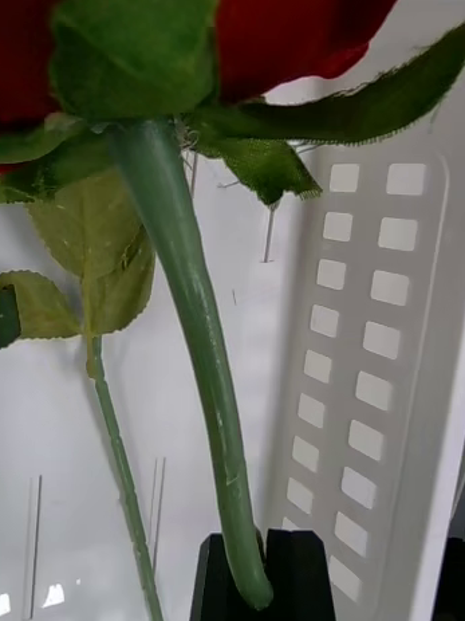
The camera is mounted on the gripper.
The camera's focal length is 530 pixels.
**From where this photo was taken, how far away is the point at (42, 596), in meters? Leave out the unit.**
0.260

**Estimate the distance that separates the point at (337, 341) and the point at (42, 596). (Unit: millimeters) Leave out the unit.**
190

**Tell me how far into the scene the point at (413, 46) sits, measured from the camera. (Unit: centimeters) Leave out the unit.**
21.6

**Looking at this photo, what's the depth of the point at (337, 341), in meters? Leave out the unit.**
0.276

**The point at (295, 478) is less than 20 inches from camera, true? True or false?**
True

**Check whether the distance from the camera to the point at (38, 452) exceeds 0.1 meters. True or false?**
True

